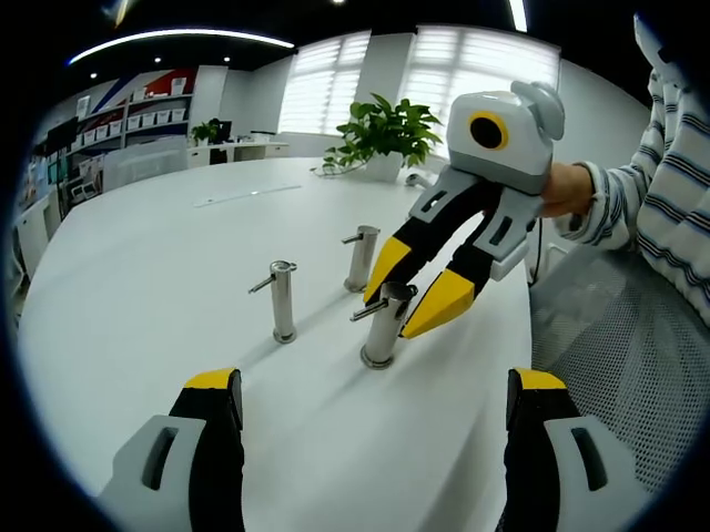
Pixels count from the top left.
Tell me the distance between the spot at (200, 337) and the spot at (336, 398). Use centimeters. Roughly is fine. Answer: 12 cm
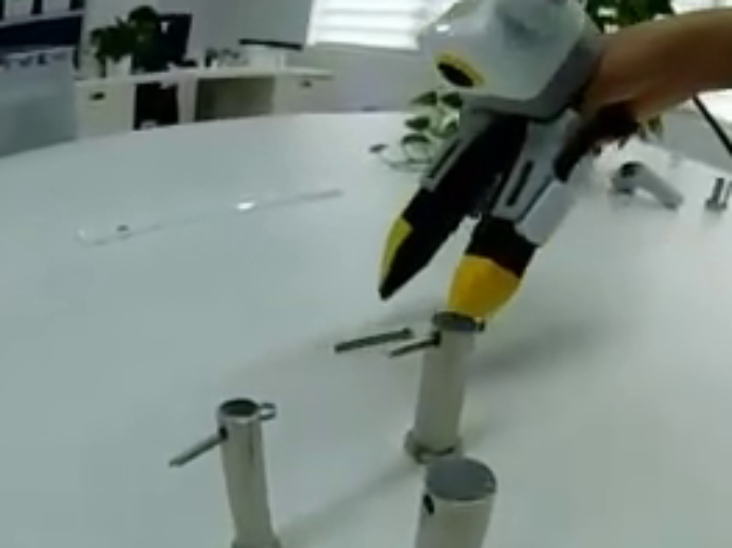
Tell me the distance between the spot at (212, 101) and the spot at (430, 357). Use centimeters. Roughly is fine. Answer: 404 cm
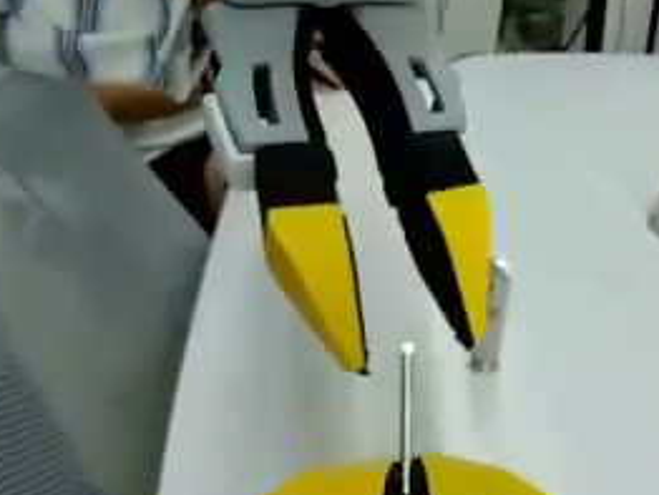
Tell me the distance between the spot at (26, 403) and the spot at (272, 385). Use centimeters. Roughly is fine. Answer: 12 cm
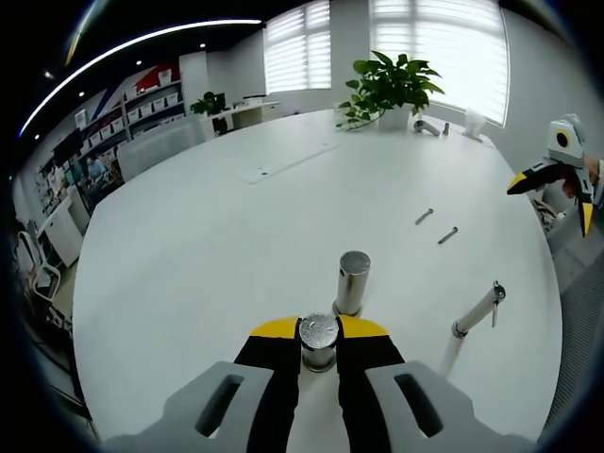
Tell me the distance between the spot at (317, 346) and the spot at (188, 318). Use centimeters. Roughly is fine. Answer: 15 cm
